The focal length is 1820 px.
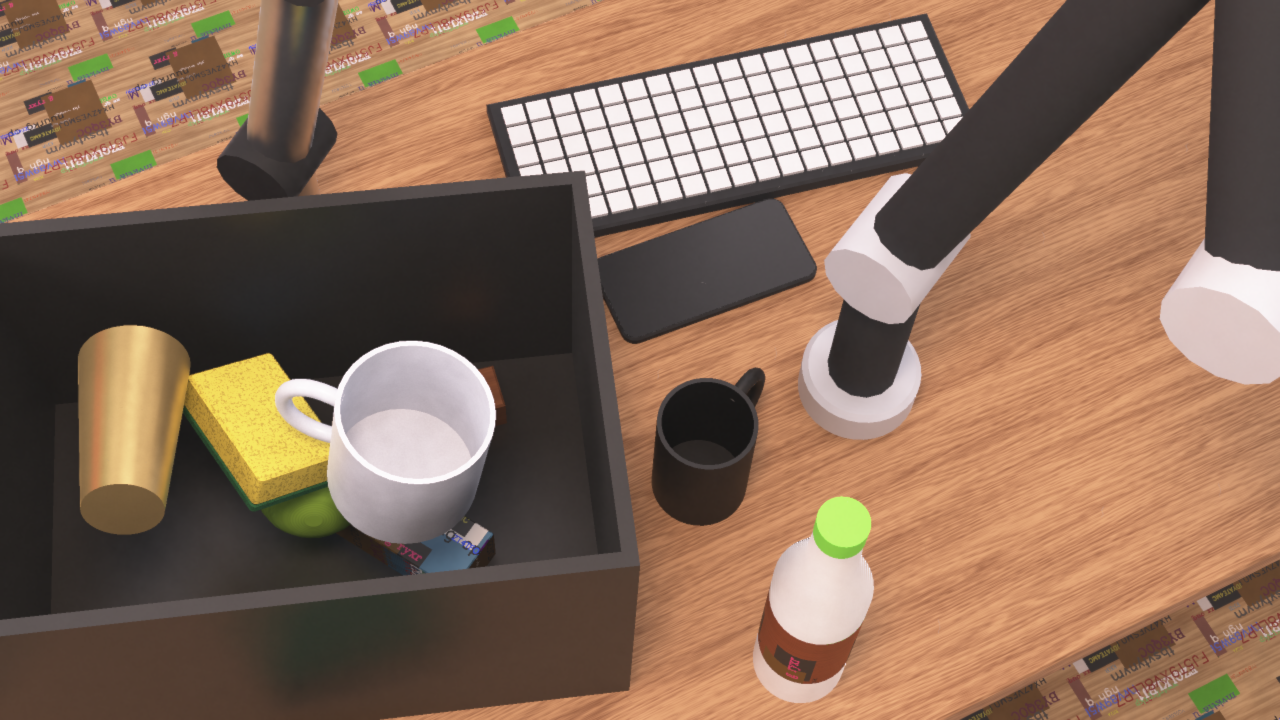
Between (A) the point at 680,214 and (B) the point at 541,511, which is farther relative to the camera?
(A) the point at 680,214

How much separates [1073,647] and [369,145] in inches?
24.83

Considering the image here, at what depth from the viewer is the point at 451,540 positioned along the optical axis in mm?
1189

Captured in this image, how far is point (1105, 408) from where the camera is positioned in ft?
4.248

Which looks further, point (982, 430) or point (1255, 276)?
point (982, 430)

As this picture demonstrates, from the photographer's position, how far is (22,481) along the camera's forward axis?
1156 millimetres

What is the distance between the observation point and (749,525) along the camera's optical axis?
1.244 m

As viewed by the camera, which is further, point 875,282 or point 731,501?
point 731,501

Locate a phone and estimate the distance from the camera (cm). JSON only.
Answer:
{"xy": [704, 270], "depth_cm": 132.9}

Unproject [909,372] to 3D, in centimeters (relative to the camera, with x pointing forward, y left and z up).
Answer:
(126.4, -18.7, -0.9)

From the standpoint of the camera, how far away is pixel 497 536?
1.231 meters

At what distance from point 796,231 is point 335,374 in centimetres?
35.3

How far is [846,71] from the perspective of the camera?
4.615 feet

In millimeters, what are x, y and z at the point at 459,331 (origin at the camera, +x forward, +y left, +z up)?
(1250, 124, 20)

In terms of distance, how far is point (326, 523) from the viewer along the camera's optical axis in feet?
3.759

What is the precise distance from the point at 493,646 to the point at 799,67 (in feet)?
1.826

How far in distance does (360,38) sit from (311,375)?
3.680 feet

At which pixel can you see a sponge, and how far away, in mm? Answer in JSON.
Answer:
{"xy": [255, 432], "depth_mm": 1090}

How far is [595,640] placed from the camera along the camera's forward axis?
109.1 cm
